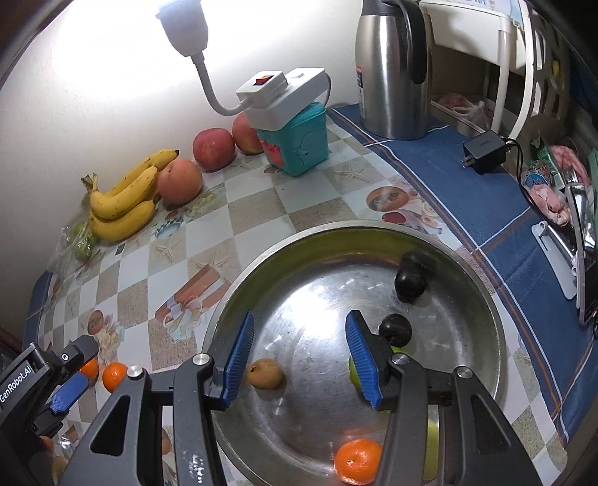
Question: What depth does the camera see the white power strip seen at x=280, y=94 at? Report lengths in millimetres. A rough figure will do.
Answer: 200

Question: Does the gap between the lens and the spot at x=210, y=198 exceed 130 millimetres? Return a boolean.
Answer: true

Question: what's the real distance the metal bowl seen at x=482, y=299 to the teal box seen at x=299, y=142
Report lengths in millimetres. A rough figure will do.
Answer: 254

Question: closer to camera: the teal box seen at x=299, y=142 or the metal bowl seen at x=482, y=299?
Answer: metal bowl

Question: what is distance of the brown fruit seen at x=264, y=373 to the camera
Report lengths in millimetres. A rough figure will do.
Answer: 152

